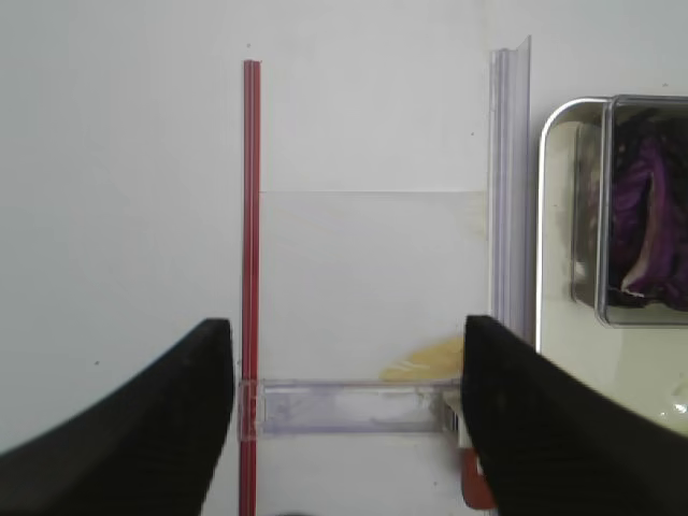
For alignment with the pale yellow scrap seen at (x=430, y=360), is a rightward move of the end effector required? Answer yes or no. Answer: yes
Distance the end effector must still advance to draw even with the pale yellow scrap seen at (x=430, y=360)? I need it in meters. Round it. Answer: 0.19 meters
